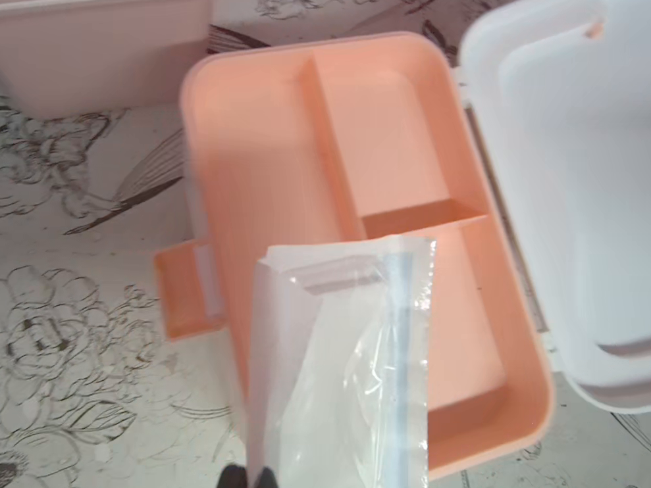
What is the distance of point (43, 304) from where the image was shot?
286 millimetres

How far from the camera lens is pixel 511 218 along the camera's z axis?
26.6 centimetres

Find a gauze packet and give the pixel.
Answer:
(344, 388)

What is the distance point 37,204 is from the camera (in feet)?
0.975

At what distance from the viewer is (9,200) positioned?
291mm

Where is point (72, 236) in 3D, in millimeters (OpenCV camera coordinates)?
(-188, -5, 301)

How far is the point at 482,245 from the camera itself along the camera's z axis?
261mm

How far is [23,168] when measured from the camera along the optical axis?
11.75 inches

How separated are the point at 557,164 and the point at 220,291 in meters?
0.209

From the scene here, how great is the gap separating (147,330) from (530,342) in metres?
0.240

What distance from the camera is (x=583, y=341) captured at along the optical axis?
0.883 ft

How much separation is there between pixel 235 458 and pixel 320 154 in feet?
0.687

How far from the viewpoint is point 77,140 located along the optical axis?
31.6 cm

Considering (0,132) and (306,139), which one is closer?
(306,139)

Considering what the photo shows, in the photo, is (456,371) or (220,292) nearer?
(220,292)

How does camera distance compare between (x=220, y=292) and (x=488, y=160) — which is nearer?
(x=220, y=292)

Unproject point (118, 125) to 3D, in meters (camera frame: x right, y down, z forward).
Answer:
(-0.166, -0.088, 0.329)

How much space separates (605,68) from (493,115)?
70 mm
